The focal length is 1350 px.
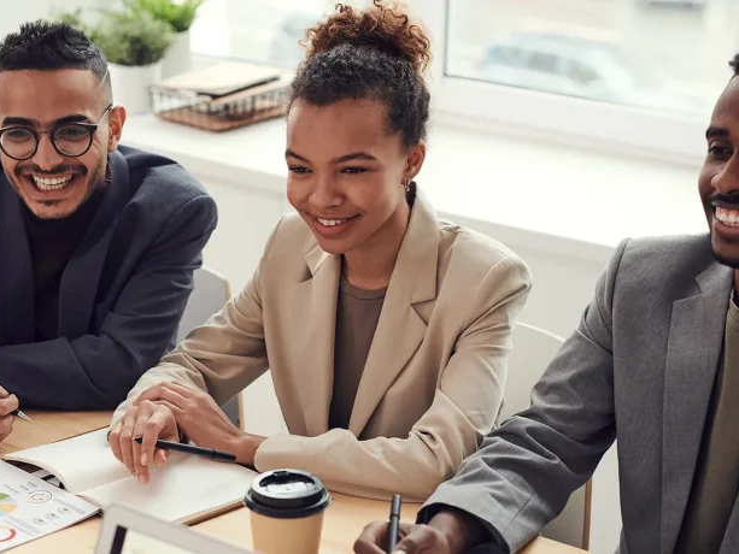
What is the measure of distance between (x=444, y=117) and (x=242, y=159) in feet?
1.99

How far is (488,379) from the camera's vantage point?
73.9 inches

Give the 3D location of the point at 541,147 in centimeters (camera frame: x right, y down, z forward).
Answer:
(42, -32, 333)

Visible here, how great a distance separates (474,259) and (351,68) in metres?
0.33

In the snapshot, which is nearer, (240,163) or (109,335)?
(109,335)

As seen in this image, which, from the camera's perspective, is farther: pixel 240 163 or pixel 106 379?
pixel 240 163

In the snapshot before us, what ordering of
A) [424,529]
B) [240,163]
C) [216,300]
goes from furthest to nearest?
[240,163], [216,300], [424,529]

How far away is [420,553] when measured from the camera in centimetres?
157

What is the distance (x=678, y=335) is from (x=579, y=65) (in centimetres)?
161

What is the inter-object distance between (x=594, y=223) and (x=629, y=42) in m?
0.64

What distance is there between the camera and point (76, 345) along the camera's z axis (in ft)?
7.00

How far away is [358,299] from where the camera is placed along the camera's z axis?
2045 mm

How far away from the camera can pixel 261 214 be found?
316 cm

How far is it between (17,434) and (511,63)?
1821 millimetres

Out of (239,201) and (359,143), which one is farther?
(239,201)

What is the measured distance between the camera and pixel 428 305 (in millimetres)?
1969

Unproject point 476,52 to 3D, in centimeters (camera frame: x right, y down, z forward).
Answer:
(27, -57, 342)

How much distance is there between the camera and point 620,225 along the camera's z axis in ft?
8.94

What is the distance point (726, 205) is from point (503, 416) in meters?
0.54

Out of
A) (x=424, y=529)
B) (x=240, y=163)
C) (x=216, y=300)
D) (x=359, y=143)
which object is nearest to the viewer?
(x=424, y=529)

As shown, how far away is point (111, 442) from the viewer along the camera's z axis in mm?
1845

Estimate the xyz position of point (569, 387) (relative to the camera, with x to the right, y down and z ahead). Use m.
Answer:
(0.27, 0.15, 1.84)

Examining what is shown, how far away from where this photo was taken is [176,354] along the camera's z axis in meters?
2.11
